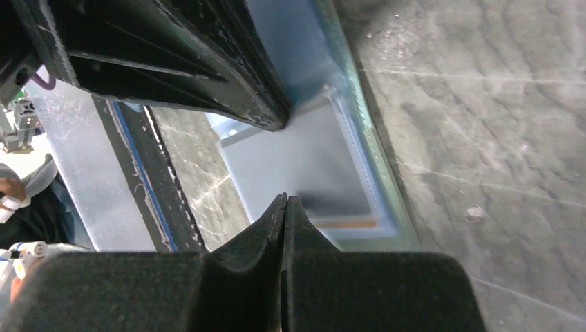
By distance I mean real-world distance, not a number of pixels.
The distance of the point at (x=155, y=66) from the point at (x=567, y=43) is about 4.8in.
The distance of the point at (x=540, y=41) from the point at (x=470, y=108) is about 1.0in.
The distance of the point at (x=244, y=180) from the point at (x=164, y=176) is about 5.3in.
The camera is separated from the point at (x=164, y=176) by 11.0in.
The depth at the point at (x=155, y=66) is 4.0in.
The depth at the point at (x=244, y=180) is 7.2in.
